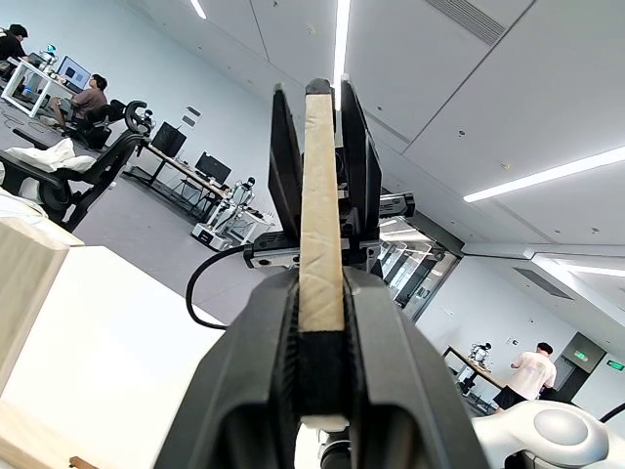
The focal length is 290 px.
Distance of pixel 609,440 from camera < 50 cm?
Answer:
Yes
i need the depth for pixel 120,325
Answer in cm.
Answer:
52.1
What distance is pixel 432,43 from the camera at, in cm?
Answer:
213.0
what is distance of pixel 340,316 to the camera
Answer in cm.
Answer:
7.8
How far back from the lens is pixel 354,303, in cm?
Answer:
7.1
